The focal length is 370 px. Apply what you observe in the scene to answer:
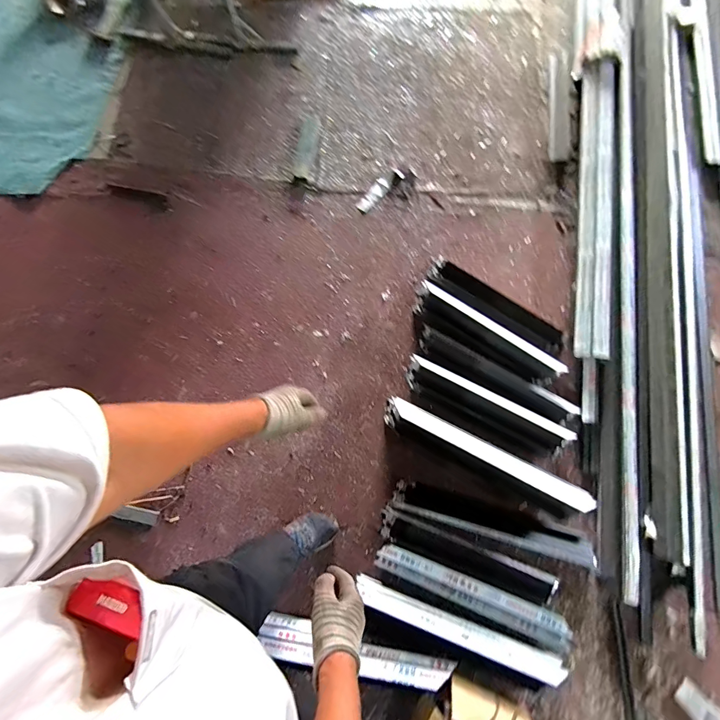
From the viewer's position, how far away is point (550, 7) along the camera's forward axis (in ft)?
6.022

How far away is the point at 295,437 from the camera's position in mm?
1351

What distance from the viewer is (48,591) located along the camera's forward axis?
21.7 centimetres

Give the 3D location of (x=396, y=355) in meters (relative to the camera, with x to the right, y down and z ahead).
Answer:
(0.136, -0.015, 1.409)

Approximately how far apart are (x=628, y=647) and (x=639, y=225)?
1.484 meters

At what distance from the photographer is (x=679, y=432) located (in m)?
1.254

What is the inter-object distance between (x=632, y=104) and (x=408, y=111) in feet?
3.050

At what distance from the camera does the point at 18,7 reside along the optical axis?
5.857ft

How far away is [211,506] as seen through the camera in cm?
130.3

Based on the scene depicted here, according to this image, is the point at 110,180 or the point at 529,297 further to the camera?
the point at 110,180

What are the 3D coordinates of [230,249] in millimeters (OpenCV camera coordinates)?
(-533, -453, 1537)

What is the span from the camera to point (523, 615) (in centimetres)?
113.6

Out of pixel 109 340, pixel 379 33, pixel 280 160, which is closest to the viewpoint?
pixel 109 340

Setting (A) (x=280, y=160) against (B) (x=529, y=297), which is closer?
(B) (x=529, y=297)

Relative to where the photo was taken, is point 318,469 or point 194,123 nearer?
point 318,469

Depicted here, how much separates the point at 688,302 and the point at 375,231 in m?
1.221

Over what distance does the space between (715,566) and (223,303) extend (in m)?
1.959

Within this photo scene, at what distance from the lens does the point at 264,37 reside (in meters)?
1.823

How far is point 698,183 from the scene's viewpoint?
1.545 m

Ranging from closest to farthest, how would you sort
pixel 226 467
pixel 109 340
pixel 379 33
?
pixel 226 467 < pixel 109 340 < pixel 379 33

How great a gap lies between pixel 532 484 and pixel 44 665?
1275 millimetres

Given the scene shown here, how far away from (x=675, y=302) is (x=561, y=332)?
418 mm

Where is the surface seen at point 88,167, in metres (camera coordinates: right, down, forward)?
(-1.216, -0.862, 1.674)
